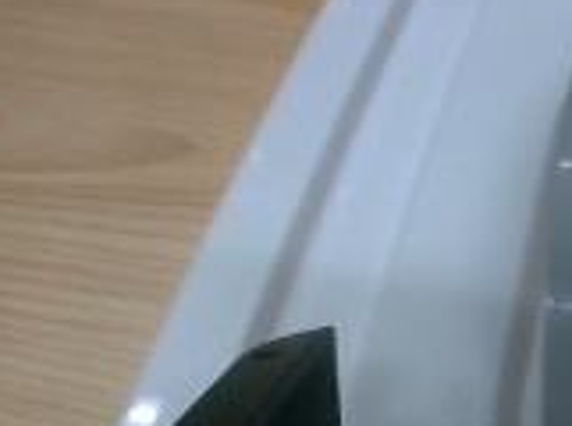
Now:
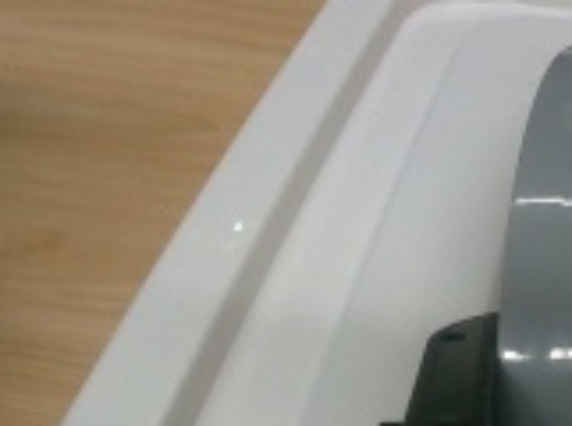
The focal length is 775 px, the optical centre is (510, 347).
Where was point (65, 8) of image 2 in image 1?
out of view
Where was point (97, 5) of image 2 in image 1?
out of view
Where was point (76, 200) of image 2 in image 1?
out of view
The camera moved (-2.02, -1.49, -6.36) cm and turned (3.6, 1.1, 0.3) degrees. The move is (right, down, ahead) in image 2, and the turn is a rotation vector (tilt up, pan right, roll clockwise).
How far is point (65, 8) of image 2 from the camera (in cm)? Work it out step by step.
Match in image 1: out of view, so can't triangulate
Depth ≈ 32.3 cm
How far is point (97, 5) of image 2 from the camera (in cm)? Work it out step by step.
Match in image 1: out of view, so can't triangulate
Depth ≈ 32.4 cm
